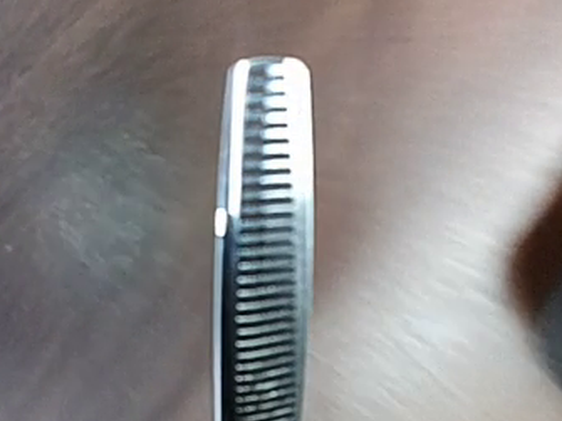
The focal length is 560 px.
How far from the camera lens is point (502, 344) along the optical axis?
0.13m

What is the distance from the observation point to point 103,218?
123 mm

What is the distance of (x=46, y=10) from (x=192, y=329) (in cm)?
8.0

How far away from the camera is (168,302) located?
12.8cm

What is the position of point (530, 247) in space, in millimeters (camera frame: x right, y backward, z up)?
(57, -121, -8)

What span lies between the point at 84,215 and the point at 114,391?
48 mm

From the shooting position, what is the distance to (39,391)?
13.8 centimetres

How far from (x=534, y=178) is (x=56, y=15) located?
0.359ft

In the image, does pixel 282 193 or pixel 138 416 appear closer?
pixel 282 193

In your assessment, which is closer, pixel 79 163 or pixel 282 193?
pixel 282 193

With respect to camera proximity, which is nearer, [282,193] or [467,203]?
[282,193]

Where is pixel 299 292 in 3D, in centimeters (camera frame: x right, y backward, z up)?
(0.2, -7.2, -1.1)

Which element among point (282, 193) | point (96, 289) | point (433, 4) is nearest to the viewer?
point (282, 193)

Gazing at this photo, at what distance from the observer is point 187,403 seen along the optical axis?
13.6 cm

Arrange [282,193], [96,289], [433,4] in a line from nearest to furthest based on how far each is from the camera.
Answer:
[282,193] → [433,4] → [96,289]

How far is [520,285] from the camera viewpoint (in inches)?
4.86

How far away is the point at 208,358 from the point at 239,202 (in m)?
0.08

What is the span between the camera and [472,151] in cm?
11.5

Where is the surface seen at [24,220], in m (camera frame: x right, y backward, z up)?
(-0.060, -0.124, -0.002)

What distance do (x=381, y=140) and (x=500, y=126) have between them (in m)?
0.03

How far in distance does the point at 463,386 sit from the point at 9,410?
0.12 metres

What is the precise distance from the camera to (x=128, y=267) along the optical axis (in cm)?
12.6

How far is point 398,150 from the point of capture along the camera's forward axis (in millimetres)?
116
